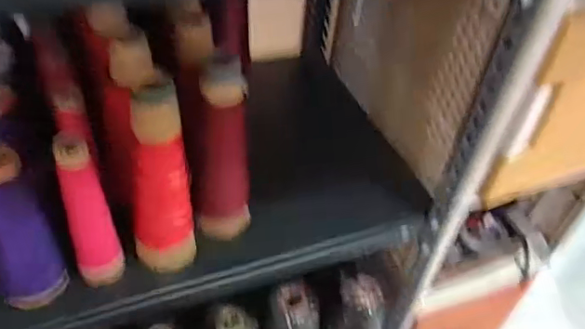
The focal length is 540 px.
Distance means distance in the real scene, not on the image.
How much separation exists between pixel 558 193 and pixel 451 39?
0.43 m

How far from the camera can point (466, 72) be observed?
0.65m

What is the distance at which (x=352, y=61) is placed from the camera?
878 millimetres

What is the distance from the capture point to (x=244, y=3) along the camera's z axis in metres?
0.73

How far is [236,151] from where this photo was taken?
1.901 ft

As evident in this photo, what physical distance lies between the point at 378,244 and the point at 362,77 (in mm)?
291

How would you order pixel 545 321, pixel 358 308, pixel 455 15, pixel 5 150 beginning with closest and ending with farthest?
pixel 5 150
pixel 455 15
pixel 358 308
pixel 545 321

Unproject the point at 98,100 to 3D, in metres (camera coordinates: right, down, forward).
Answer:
(-0.203, -0.067, 0.561)

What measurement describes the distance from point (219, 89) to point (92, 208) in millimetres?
169

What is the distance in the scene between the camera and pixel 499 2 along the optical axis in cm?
56.8

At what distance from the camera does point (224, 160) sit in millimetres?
577

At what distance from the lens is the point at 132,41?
522 millimetres

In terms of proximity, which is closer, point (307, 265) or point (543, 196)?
point (307, 265)

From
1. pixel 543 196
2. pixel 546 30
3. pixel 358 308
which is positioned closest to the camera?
pixel 546 30

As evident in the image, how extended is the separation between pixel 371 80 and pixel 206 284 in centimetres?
39.2

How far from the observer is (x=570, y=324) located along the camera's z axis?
1553 millimetres

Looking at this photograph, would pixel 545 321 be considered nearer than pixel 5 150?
No

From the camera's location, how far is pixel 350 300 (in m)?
0.82

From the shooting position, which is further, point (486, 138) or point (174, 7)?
point (486, 138)

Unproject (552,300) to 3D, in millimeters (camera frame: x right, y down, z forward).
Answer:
(742, 388, 1564)

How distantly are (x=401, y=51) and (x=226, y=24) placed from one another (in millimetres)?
243

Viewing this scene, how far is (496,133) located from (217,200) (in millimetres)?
333

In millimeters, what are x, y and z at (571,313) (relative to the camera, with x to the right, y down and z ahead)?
(787, 421, 1551)
